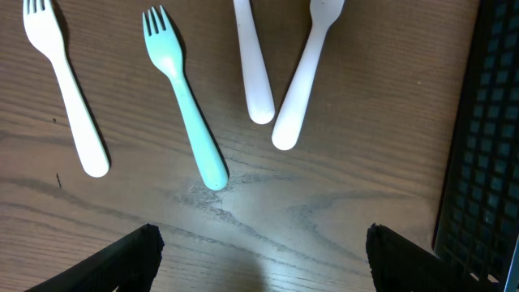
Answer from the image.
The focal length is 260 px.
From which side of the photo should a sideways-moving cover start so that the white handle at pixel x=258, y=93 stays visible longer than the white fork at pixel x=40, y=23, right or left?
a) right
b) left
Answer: b)
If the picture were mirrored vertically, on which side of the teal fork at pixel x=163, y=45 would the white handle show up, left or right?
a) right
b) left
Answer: a)
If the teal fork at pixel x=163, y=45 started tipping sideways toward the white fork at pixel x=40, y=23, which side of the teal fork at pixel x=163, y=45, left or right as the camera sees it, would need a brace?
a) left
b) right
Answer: a)
